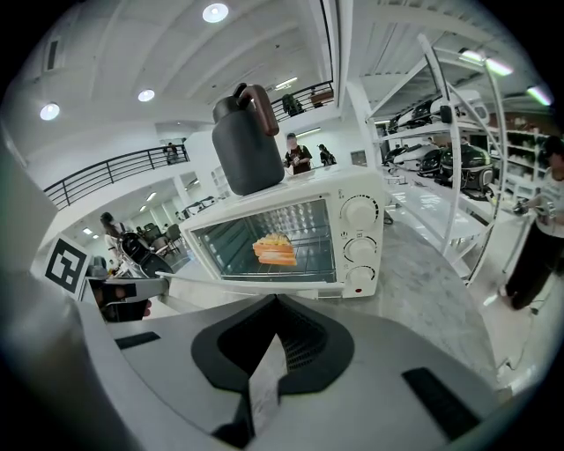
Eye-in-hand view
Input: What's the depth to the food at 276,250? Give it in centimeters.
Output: approx. 30.4cm
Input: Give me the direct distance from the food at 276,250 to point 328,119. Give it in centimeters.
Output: approx. 511.4cm
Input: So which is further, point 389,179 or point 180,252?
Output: point 180,252
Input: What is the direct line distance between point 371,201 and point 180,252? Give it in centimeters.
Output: approx. 451.1cm
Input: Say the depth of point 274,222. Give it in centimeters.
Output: approx. 50.1cm
